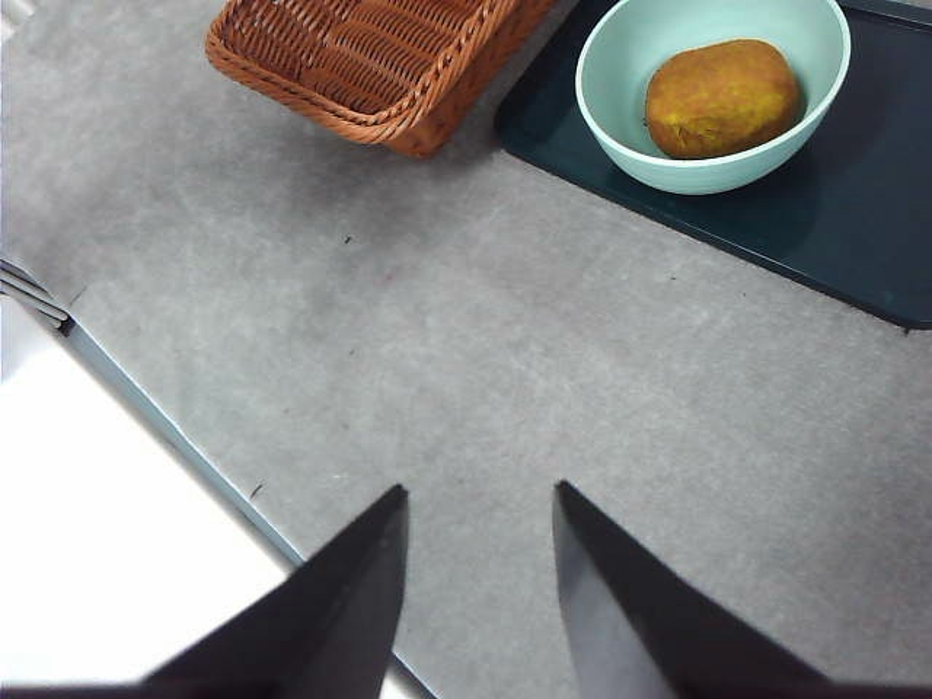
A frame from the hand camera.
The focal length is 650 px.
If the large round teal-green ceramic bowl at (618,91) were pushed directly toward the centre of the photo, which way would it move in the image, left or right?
Left
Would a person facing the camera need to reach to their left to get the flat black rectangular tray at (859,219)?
Yes
